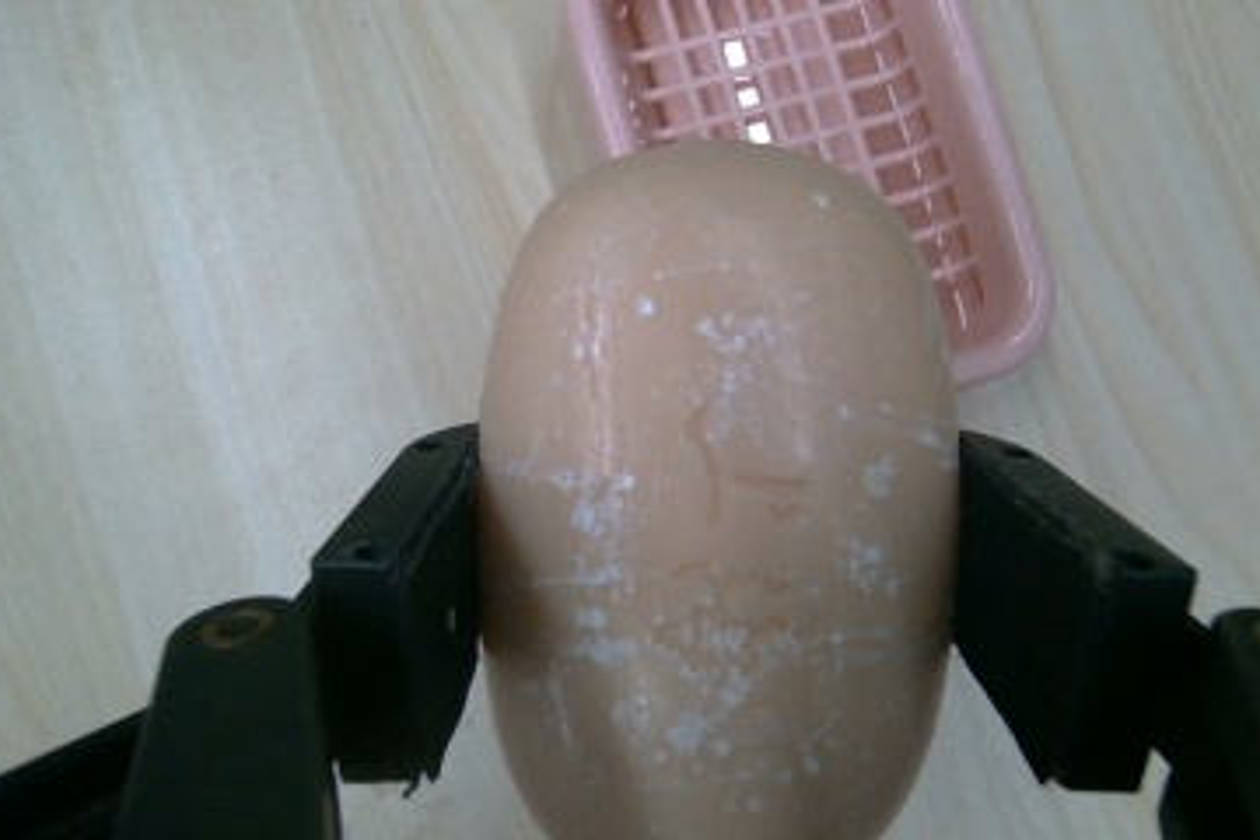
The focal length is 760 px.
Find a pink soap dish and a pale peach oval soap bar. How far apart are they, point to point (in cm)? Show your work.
Pink soap dish: pixel (845, 78), depth ≈ 17.7 cm
Pale peach oval soap bar: pixel (715, 505), depth ≈ 6.9 cm
Difference in the image plane ≈ 9.7 cm
Depth difference = 17.7 - 6.9 = 10.8 cm
Straight-line distance = sqrt(difference in the image plane^2 + depth difference^2) = sqrt(9.7^2 + 10.8^2) = 14.5 cm
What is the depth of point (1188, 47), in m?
0.202
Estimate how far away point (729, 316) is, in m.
0.070
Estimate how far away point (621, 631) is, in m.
0.070
